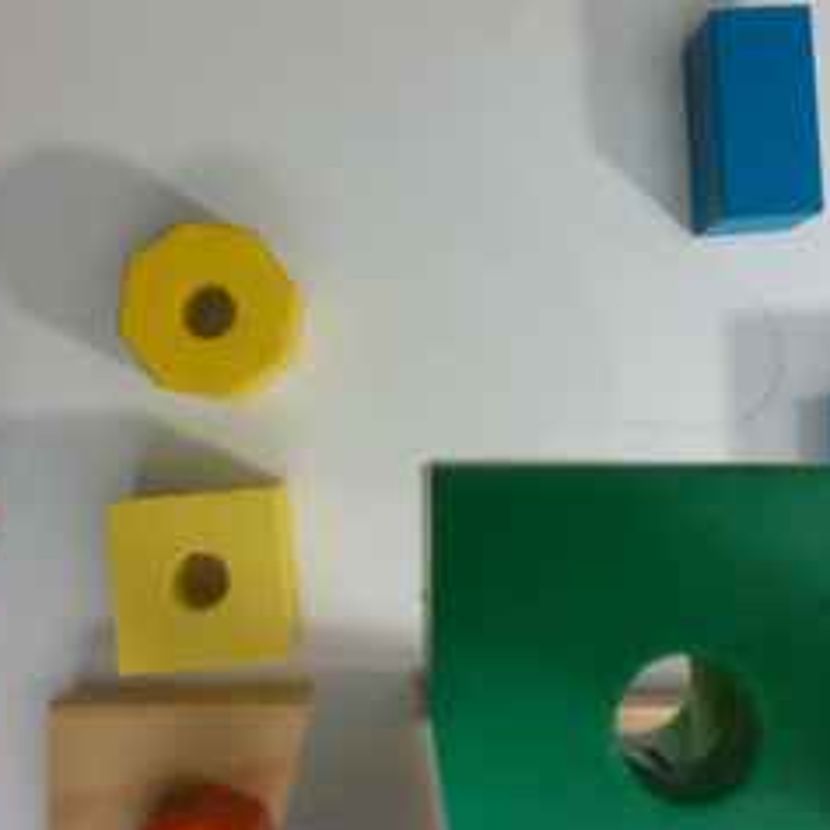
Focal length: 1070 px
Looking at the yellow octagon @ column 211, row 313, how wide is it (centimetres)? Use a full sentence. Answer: A gripper closing on the yellow octagon @ column 211, row 313 needs an opening of about 5.1 centimetres.
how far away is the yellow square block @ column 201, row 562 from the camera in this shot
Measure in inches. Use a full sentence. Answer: The camera sees the yellow square block @ column 201, row 562 at a depth of 13.2 inches.
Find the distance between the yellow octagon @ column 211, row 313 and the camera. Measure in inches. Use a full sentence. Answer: Seen from the camera, the yellow octagon @ column 211, row 313 lies at a depth of 13.2 inches.
